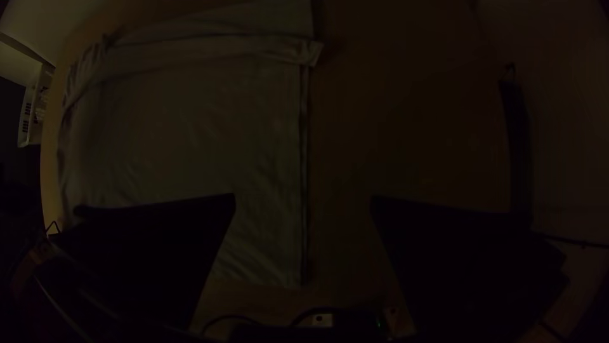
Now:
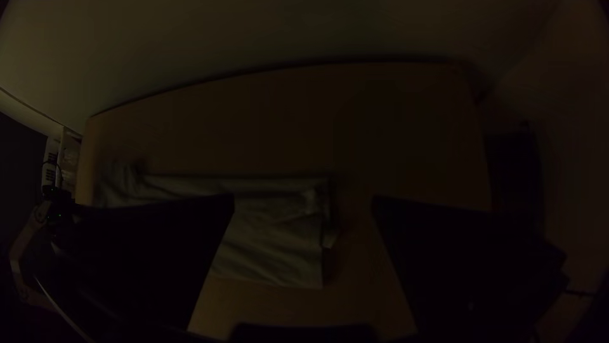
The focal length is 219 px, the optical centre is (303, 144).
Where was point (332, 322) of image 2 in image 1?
[322, 177]
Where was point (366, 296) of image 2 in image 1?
[369, 132]
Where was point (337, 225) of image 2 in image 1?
[323, 38]
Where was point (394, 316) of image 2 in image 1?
[410, 171]
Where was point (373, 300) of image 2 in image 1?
[380, 139]
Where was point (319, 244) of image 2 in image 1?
[302, 50]
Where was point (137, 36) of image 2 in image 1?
out of view
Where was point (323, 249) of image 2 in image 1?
[308, 62]
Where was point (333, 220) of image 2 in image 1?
[318, 34]
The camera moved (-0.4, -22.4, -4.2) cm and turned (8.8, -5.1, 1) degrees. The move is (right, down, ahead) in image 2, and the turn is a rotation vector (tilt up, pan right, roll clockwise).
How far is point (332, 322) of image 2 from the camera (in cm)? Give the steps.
In image 1: (322, 177)
Lens distortion: too large to triangulate
Depth by eye ~ 27.3 cm
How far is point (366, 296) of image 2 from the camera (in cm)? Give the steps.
In image 1: (369, 132)
Lens distortion: too large to triangulate
Depth by eye ~ 27.9 cm
